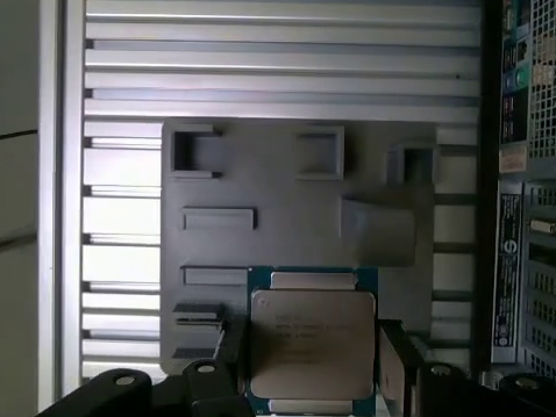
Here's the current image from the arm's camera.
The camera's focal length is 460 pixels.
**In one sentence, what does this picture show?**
A black gripper holds a computer processor with a metal lid above a grey molded tray resting on a ribbed metal surface.

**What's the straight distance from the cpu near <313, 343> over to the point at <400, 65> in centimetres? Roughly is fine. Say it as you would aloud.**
Twenty-seven centimetres

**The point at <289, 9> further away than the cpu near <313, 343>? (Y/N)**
Y

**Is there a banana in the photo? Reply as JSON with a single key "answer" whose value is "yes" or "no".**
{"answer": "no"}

